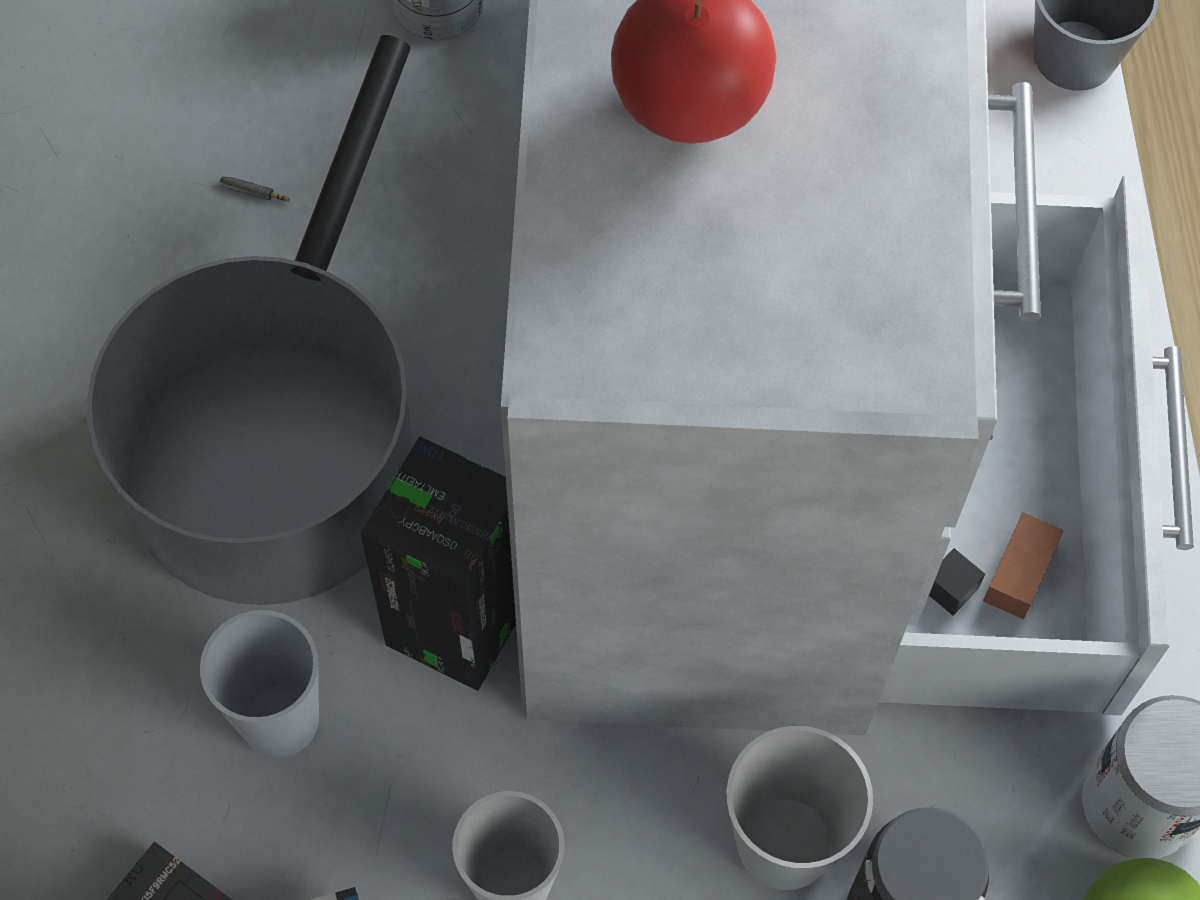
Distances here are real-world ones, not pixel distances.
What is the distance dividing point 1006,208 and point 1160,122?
1017mm

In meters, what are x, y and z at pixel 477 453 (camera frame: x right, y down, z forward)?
(-0.083, 0.002, 1.546)

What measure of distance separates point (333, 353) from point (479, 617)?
27.7 cm

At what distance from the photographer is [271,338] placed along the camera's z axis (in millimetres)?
1569

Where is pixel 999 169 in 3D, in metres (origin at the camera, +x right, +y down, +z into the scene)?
(0.287, -0.201, 1.643)

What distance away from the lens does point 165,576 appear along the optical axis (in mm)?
1507

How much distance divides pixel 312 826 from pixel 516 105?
21.60 inches

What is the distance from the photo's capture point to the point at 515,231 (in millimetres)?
1098

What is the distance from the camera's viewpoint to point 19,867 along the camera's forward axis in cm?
142.6

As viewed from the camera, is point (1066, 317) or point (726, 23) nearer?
point (726, 23)

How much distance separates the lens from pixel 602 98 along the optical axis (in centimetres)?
112.9

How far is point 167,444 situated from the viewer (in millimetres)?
1543

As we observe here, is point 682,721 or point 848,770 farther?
point 682,721

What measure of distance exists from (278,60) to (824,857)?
70.2 cm

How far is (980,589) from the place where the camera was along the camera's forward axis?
1493mm

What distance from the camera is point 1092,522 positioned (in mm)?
1479

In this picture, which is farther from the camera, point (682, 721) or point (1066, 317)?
point (1066, 317)
